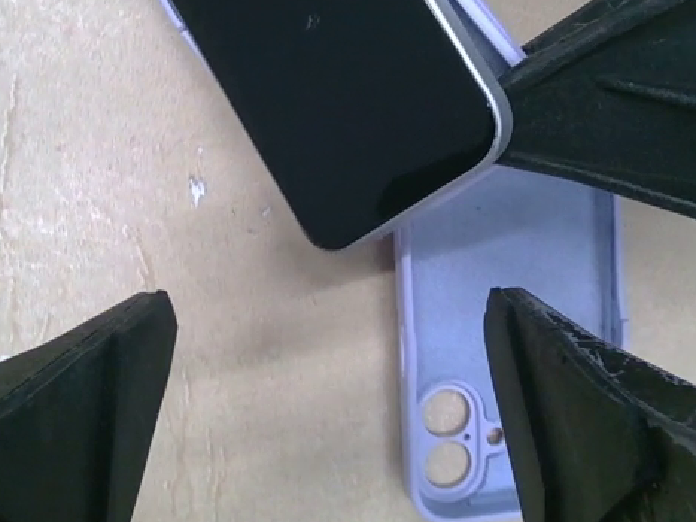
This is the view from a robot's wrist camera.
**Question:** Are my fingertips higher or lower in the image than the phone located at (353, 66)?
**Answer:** Lower.

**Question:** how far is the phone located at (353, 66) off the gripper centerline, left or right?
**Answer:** 0.2 inches right.

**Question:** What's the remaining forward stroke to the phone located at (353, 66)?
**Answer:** ~1.7 inches.

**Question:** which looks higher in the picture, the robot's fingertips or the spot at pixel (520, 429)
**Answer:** The robot's fingertips.

